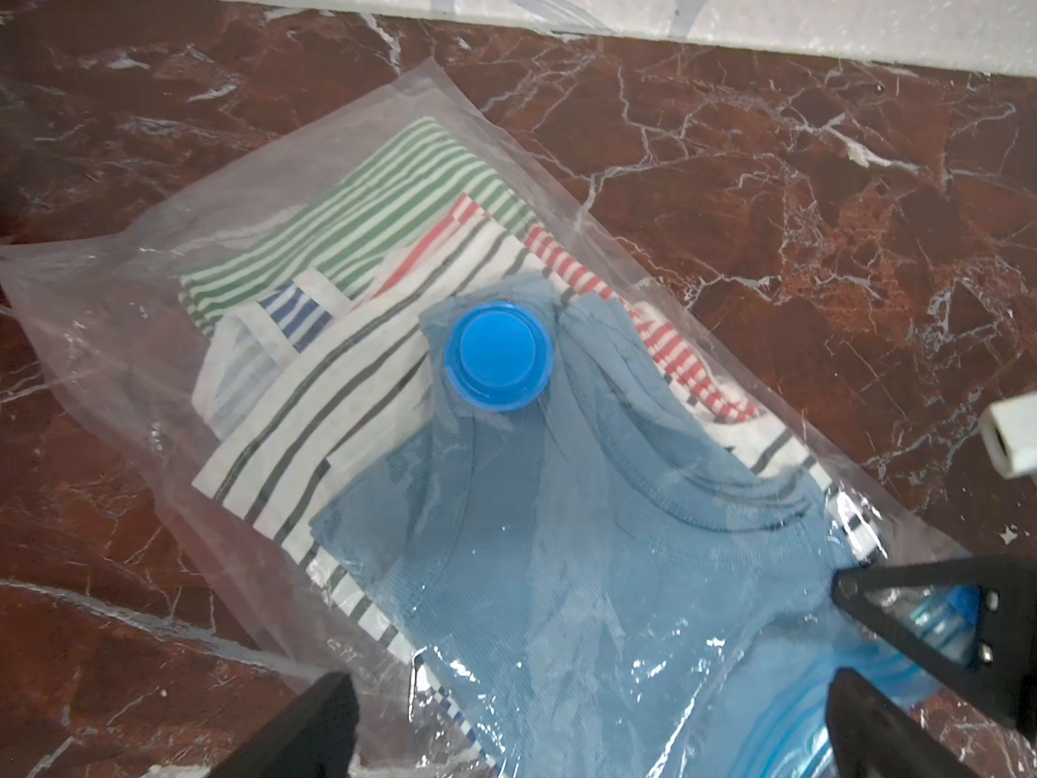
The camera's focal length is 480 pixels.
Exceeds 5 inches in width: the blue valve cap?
no
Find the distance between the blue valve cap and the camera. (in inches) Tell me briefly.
Depth: 9.5 inches.
